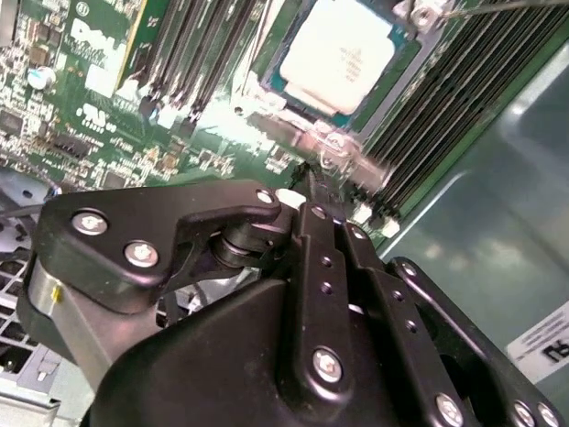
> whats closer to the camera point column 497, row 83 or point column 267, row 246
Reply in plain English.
Point column 267, row 246 is nearer the lens.
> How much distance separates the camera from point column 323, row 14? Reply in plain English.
Point column 323, row 14 sits about 15.9 centimetres away.
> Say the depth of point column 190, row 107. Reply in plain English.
Estimated at 18.3 centimetres.
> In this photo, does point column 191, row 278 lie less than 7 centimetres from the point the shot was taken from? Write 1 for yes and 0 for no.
0
